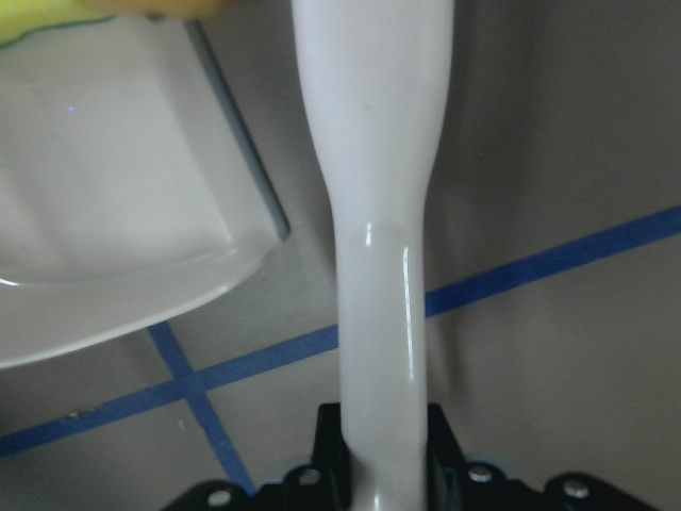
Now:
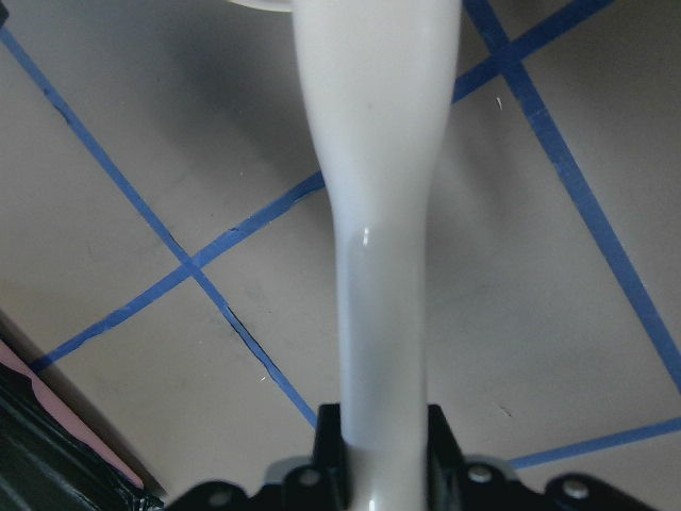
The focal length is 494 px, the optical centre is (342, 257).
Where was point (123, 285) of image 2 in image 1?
out of view
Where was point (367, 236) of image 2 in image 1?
moved
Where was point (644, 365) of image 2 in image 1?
out of view
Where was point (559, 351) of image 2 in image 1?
out of view
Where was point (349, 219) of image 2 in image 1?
moved
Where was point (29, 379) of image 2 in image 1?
out of view
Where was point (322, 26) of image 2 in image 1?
moved
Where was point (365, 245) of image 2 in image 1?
moved
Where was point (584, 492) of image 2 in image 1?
on the gripper
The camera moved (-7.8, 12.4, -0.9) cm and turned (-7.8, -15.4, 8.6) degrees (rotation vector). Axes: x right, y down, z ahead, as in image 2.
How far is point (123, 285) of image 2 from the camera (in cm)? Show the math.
Match in image 1: out of view, so can't triangulate
Depth by eye ≈ 37.4 cm
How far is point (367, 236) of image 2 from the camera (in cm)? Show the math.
Match in image 1: it moved, so can't triangulate
Depth by eye ≈ 12.7 cm
